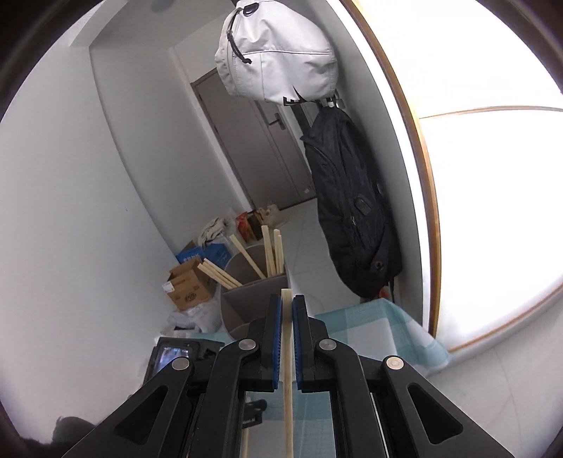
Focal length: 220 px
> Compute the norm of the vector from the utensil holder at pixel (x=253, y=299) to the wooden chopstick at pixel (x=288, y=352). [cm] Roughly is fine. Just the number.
20
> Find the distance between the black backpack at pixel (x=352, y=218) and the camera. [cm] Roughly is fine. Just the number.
42
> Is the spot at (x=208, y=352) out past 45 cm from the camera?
No.
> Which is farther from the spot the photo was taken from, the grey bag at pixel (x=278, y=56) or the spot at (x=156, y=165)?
spot at (x=156, y=165)
